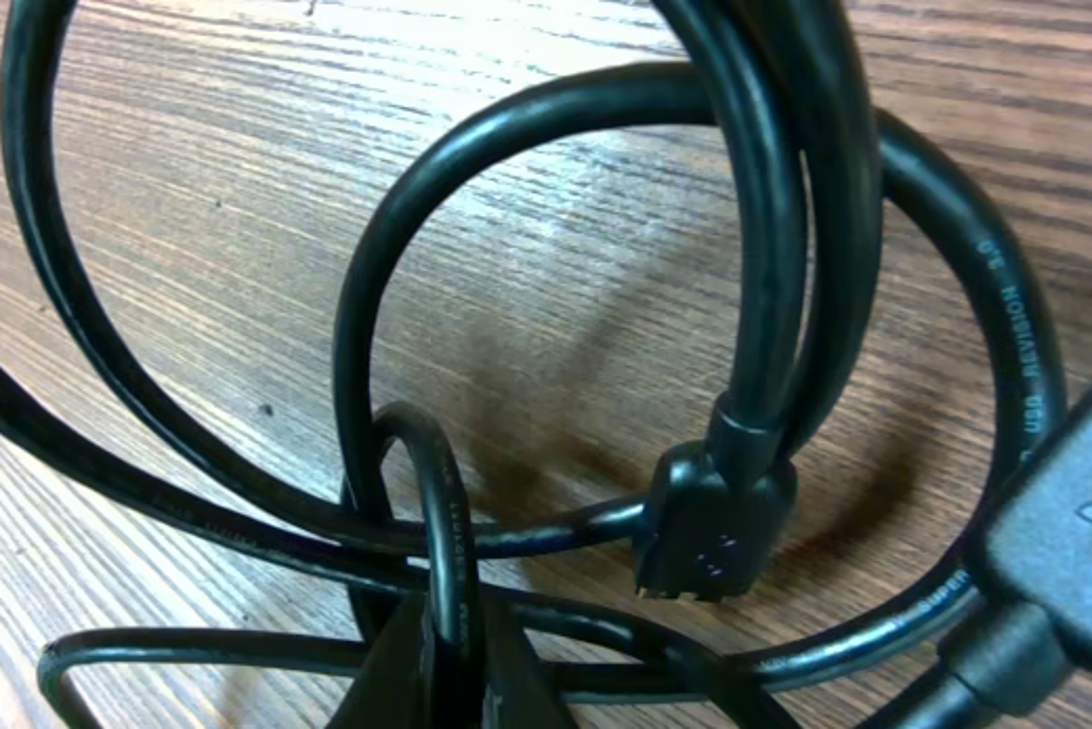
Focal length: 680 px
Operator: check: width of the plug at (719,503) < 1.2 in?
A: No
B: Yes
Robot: B
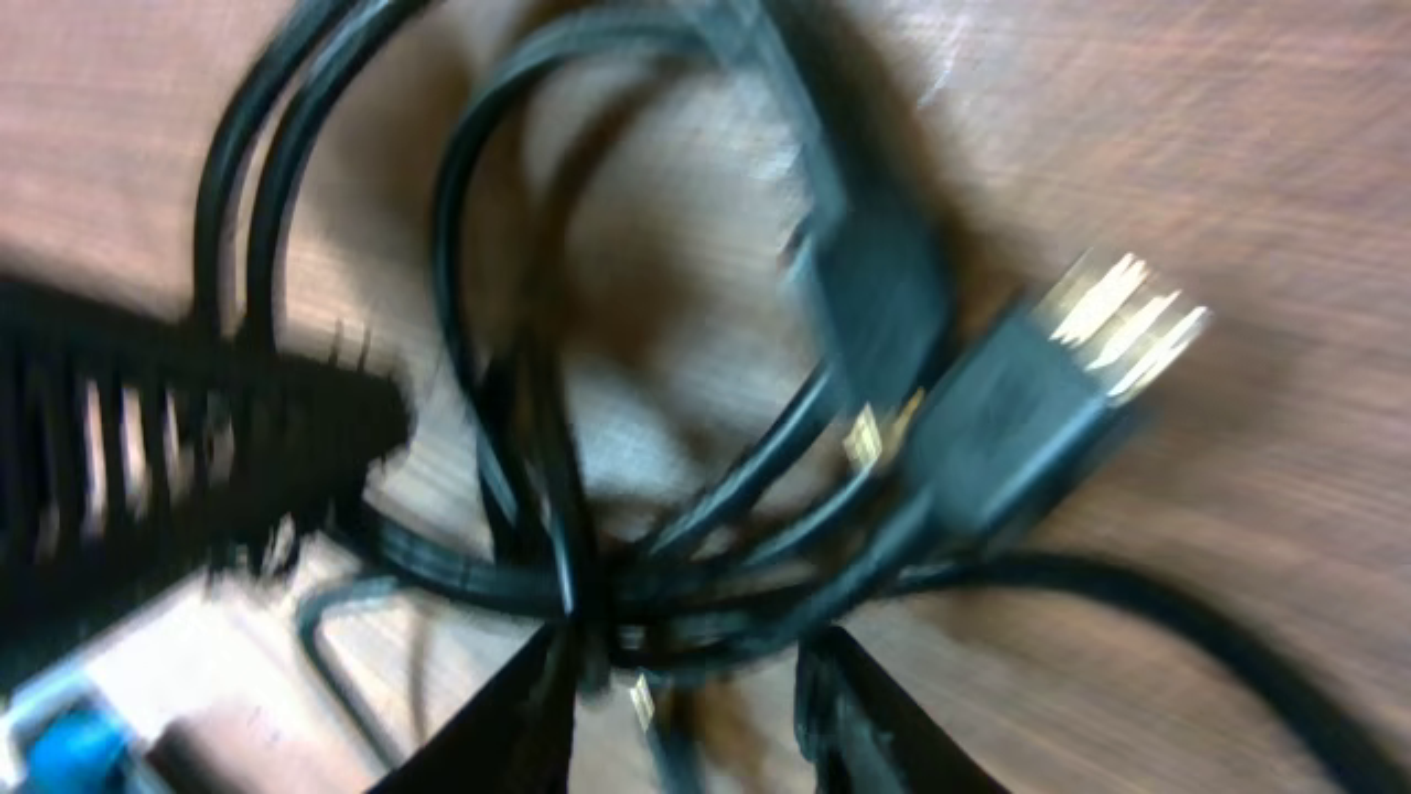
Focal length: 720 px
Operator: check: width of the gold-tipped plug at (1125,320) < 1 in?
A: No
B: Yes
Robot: B
